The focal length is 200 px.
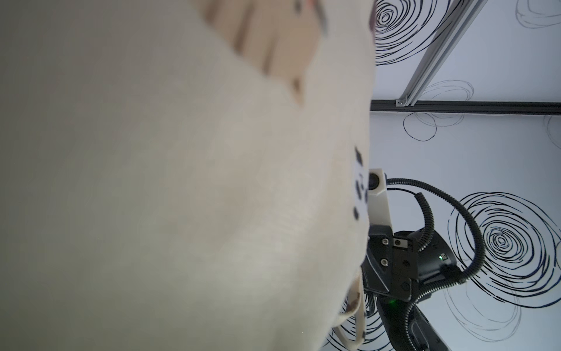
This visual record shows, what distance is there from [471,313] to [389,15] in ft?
2.67

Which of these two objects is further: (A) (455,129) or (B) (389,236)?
(A) (455,129)

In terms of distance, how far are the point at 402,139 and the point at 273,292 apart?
2.761ft

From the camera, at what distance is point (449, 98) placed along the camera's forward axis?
743 mm

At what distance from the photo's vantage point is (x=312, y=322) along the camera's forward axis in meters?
0.08

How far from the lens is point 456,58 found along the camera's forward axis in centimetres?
59.2

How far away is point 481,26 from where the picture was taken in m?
0.50

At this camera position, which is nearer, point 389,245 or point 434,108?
point 389,245

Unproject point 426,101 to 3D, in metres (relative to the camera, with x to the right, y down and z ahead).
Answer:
(0.575, -0.270, 0.762)

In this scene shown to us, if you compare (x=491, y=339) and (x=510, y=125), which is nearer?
(x=491, y=339)

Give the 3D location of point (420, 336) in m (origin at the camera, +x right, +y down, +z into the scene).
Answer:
(0.192, 0.203, 0.263)

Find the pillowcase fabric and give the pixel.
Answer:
(182, 182)

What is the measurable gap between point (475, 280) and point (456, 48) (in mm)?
642

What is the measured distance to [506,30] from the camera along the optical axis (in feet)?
1.66

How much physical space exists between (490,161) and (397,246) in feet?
2.52

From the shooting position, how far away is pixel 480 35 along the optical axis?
52.4 centimetres

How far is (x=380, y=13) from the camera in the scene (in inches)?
19.83

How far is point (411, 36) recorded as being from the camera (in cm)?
54.7
